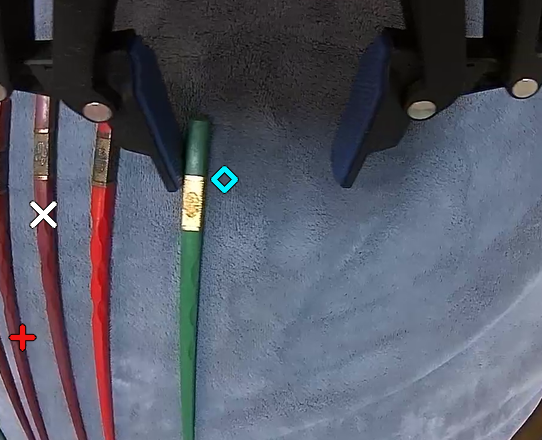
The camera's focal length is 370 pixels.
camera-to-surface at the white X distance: 12.9 cm
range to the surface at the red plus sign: 14.9 cm
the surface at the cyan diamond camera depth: 12.8 cm
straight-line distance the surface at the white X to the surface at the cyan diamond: 7.5 cm
